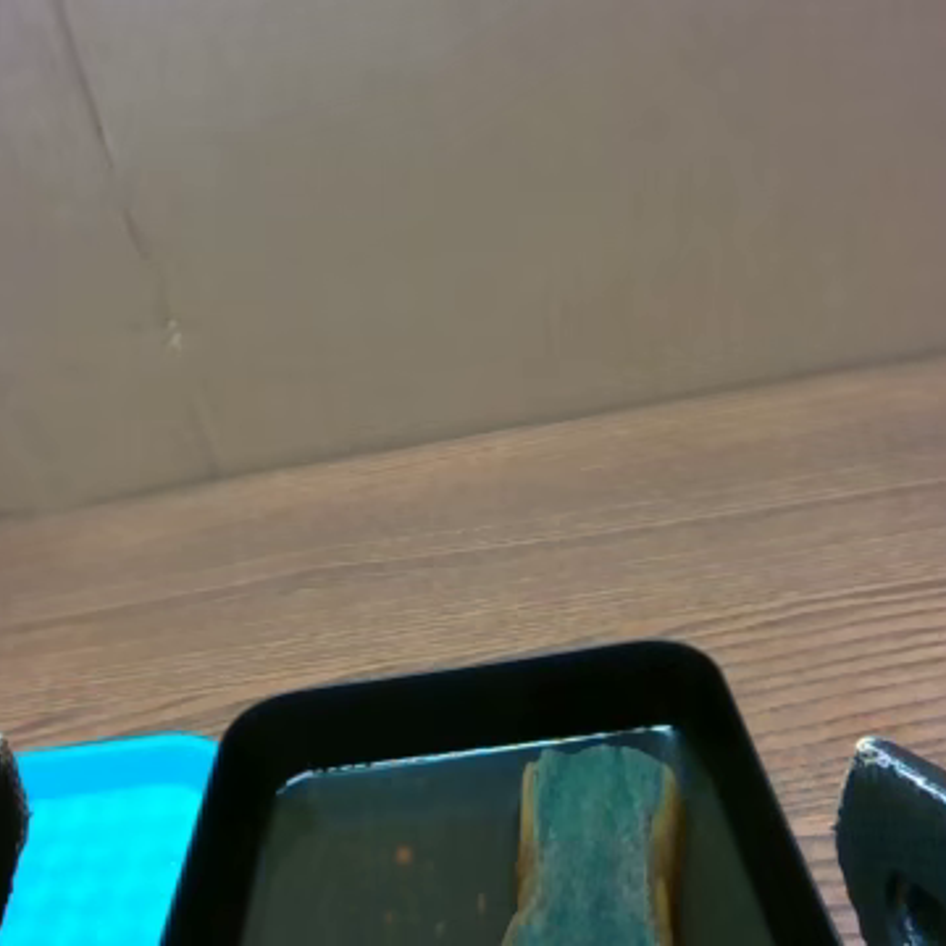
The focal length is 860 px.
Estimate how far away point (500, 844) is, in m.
0.303
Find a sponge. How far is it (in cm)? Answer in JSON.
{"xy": [600, 792], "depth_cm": 28.2}
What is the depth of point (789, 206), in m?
0.573
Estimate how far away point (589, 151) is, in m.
0.553
